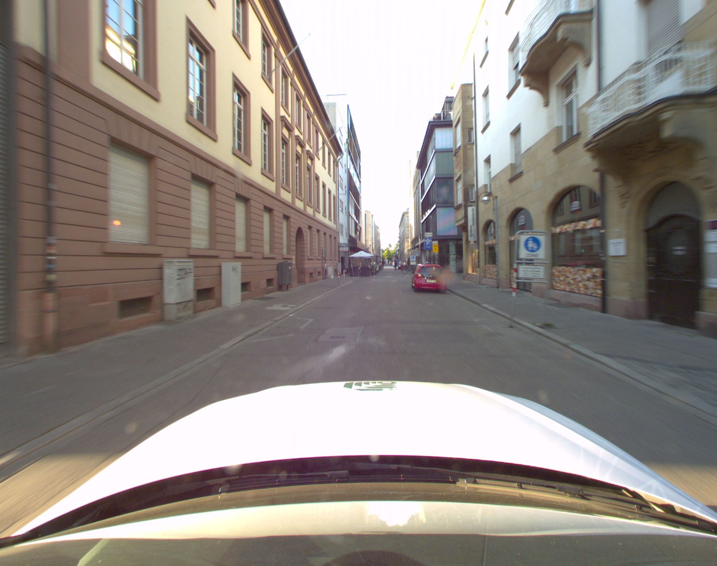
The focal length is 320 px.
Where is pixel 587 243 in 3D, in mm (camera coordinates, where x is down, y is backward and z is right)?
(-1267, -10265, 7453)

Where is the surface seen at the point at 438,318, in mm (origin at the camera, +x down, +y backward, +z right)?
(951, -9033, 2223)

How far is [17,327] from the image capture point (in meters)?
5.16

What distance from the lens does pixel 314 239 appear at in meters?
24.3

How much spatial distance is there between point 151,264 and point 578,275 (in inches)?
473

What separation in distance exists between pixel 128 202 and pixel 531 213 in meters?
13.2

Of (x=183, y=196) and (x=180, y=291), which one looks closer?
(x=180, y=291)

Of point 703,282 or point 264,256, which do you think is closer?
point 703,282

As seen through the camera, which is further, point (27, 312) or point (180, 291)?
point (180, 291)

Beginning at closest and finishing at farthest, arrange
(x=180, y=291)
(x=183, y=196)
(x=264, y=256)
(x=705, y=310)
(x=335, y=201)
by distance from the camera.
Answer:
1. (x=705, y=310)
2. (x=180, y=291)
3. (x=183, y=196)
4. (x=264, y=256)
5. (x=335, y=201)

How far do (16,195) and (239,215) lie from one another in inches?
306

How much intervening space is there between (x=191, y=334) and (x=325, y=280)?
20.1 m

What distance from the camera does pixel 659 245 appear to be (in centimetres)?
698

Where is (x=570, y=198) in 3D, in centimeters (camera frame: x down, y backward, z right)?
(-312, -1171, 793)

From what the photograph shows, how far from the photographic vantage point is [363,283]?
24388 millimetres

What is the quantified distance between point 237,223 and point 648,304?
1286 cm

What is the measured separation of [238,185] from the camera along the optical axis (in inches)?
474

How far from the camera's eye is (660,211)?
7145 mm

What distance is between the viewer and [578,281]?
9.98 meters

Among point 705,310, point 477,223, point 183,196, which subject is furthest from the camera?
point 477,223

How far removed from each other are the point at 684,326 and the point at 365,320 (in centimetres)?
687

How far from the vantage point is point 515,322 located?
27.5 feet

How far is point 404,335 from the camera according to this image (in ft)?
23.1
